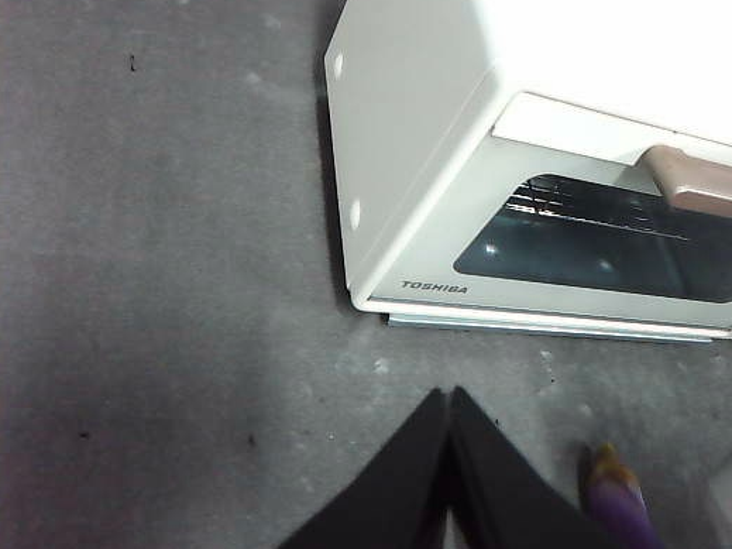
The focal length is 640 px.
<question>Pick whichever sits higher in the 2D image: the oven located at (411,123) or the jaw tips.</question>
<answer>the oven located at (411,123)</answer>
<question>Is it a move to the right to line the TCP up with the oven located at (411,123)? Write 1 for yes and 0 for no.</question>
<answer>0</answer>
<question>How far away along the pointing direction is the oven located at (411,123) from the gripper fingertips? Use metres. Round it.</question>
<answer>~0.20 metres</answer>
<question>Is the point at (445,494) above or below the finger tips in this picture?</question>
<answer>below</answer>
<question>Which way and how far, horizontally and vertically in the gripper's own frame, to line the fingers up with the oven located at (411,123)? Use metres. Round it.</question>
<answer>left: 0.02 metres; up: 0.02 metres</answer>
